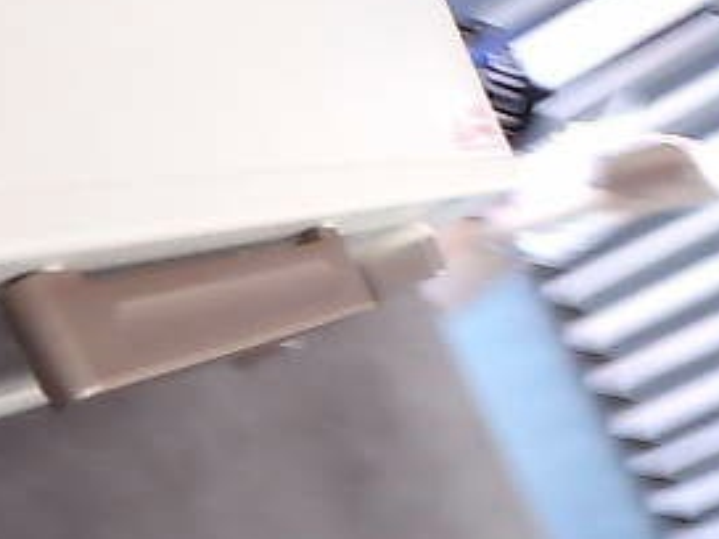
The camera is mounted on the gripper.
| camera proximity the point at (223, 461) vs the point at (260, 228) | the point at (260, 228) |
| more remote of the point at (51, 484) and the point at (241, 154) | the point at (51, 484) |
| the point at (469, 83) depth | 46.6 cm |
